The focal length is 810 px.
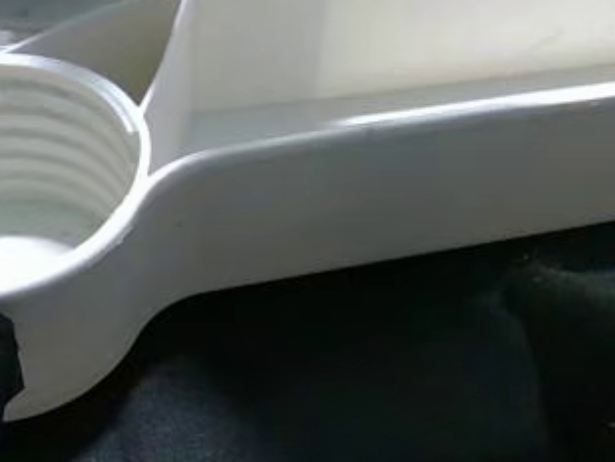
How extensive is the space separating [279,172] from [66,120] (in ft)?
0.13

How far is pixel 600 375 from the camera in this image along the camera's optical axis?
8.7 centimetres

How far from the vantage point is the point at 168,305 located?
15.1 centimetres

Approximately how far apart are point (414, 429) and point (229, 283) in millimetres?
43

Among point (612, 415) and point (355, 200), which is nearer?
point (612, 415)

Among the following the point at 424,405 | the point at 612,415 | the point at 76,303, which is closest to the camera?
the point at 612,415

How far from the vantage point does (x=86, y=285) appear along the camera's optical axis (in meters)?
0.12

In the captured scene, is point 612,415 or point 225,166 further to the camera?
point 225,166

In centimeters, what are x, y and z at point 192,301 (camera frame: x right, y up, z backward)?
(-2.3, -1.4, -15.8)

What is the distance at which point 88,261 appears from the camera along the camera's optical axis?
114 millimetres

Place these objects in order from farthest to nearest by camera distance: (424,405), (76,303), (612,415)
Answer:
(424,405), (76,303), (612,415)

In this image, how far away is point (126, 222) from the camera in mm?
123

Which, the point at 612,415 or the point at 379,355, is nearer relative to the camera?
the point at 612,415

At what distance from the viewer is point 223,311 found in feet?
0.52

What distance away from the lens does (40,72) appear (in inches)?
5.44

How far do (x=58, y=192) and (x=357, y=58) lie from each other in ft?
0.23

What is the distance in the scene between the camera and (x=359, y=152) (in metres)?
0.14

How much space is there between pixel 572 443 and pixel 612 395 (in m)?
0.01

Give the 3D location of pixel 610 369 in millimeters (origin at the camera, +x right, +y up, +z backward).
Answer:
(30, -14, -85)

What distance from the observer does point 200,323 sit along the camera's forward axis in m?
0.15

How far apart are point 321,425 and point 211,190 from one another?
1.78 inches

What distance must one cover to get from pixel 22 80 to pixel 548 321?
0.10m

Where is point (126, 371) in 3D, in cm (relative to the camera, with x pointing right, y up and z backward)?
(-3.3, -2.5, -14.3)
